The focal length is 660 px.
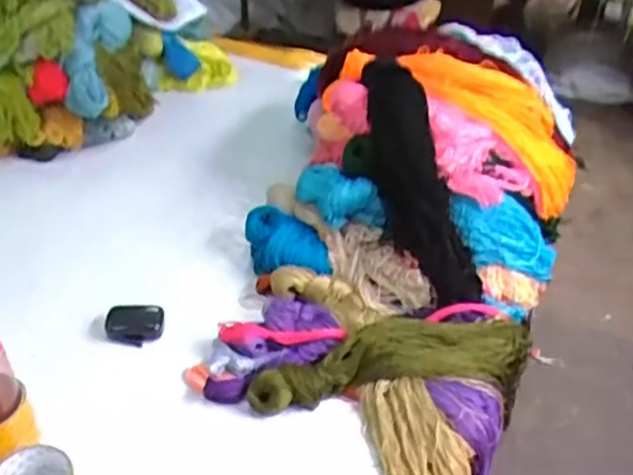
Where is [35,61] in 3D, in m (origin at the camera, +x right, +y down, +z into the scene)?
(-0.515, -0.323, 1.216)

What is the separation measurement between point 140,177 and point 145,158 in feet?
0.26

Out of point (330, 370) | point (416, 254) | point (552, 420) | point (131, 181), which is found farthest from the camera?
point (552, 420)

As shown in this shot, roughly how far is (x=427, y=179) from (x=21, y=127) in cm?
78.3

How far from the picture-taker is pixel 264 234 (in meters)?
1.03

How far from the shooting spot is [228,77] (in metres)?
1.60

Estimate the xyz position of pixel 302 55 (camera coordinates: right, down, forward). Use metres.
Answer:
(-0.039, -0.498, 1.818)

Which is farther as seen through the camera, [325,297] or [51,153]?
[51,153]

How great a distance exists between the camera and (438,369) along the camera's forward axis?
33.36 inches

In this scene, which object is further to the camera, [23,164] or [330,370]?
[23,164]

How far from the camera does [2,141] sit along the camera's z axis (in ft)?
4.09

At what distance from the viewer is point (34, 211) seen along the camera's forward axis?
1087 millimetres

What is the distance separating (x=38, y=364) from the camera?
3.318 ft

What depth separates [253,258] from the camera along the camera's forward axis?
1.03 m

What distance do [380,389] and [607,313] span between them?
1462mm

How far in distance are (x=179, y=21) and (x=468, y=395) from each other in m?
1.16

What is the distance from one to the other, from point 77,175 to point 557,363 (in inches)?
50.84

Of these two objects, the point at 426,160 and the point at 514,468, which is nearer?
the point at 426,160

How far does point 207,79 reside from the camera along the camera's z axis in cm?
158.1

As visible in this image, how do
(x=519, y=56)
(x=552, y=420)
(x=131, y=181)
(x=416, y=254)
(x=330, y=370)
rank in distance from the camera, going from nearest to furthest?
(x=330, y=370)
(x=416, y=254)
(x=131, y=181)
(x=519, y=56)
(x=552, y=420)

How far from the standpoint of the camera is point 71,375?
3.324ft

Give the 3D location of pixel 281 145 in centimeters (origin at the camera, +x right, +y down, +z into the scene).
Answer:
(-7.1, -18.9, 135.8)

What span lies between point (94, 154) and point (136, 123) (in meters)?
0.13
